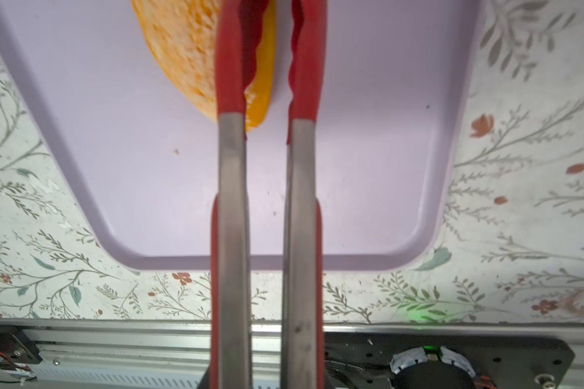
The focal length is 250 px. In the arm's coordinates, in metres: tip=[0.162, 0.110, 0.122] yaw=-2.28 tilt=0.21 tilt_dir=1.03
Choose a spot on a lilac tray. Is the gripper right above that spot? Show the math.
Lilac tray: at (129, 138)
Where the gripper would land: (294, 216)
Offset right in the image ≈ -0.122 m
Offset up in the image ≈ 0.050 m
Image right, in the arm's axes = (cos(yaw), sin(yaw)) = (cos(-2.28), sin(-2.28)) = (-0.651, -0.759)
Image up, in the arm's axes = (-sin(yaw), cos(yaw)) = (0.759, -0.651)
Move = offset right × image right + offset up × image up = -0.122 × (-0.651, -0.759) + 0.050 × (0.759, -0.651) = (0.117, 0.060) m
Target = tip + move = (0.162, 0.110) + (0.117, 0.060) = (0.279, 0.170) m
Distance to move = √(0.117² + 0.060²) = 0.131 m
Lined up (within 0.02 m)? 0.131 ≥ 0.02, so no
